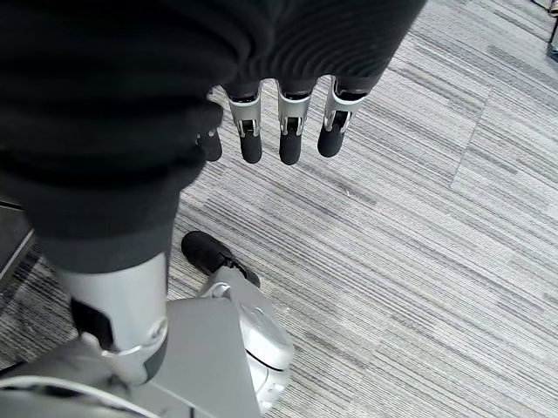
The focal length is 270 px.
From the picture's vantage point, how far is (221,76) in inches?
2.37

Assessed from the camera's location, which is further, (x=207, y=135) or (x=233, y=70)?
(x=207, y=135)

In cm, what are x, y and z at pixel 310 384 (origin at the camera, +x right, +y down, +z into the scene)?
(8.8, 32.3, 54.3)

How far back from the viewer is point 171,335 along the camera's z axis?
177mm

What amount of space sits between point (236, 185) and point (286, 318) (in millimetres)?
301

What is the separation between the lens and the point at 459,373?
553 millimetres

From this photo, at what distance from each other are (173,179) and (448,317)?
2.226 ft

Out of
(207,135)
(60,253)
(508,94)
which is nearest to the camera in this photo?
(60,253)

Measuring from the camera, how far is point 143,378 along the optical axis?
0.110 m

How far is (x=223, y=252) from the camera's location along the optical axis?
0.553m

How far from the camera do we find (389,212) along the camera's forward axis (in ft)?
1.981

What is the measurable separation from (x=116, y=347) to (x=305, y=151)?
0.590 meters

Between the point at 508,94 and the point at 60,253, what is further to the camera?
the point at 508,94

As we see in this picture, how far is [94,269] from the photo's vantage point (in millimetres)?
66

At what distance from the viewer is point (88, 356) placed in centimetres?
11.6

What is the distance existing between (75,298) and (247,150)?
0.436 feet

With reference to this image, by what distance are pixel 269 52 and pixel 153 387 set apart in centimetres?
15.1

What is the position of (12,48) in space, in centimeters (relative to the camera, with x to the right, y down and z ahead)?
(-3.9, -2.7, 4.1)

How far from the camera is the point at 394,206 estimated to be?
60.6 centimetres

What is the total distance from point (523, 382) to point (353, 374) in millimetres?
359

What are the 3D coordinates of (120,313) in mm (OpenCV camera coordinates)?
(-41, 26, 77)

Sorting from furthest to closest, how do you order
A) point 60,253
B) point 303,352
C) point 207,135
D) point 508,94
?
point 508,94
point 303,352
point 207,135
point 60,253
